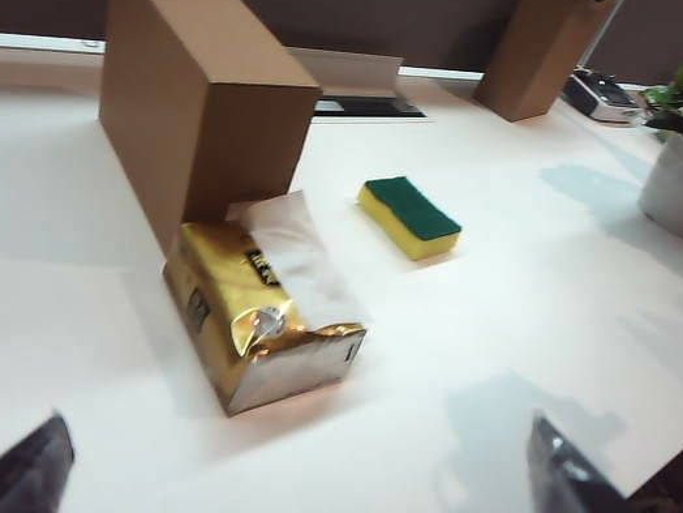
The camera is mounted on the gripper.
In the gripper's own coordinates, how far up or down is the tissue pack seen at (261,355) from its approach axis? Down 19.2cm
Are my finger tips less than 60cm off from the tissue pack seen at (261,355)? Yes
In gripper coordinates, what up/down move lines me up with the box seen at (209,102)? Down 5.8cm
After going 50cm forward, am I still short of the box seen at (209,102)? No
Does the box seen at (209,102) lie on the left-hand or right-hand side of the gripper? Left
